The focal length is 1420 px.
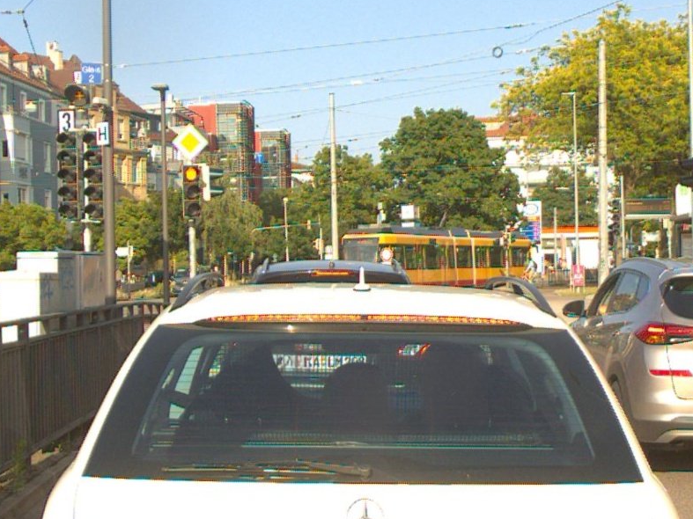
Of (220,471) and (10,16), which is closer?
(220,471)

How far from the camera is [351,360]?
3562 millimetres

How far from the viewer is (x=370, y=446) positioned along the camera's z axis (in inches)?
135

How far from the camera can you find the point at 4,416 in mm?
8517

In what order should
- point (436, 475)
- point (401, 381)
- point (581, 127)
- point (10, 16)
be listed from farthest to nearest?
point (581, 127) > point (10, 16) > point (401, 381) > point (436, 475)

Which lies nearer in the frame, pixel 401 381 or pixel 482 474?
pixel 482 474

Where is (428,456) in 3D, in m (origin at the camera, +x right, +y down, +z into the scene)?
(0.19, 0.44, 3.30)

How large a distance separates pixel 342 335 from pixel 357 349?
6 centimetres

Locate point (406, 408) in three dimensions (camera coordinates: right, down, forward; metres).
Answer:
(0.14, 0.34, 3.36)

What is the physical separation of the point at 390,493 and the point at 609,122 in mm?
67988

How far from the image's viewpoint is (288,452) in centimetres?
323

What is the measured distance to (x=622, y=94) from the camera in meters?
67.1

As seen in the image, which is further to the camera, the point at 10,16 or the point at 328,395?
the point at 10,16

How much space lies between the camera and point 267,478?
3.33 metres

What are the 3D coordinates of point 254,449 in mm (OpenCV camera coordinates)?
(-222, 434, 3411)

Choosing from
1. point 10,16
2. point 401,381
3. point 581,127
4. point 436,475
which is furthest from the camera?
point 581,127

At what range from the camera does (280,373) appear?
3.62 metres

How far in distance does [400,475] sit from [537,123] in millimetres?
68664

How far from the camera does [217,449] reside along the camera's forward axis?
3.42 metres

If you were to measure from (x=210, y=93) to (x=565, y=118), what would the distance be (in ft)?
155

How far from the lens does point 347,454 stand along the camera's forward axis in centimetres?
328

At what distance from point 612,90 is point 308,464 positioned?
219 feet

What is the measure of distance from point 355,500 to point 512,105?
6870cm
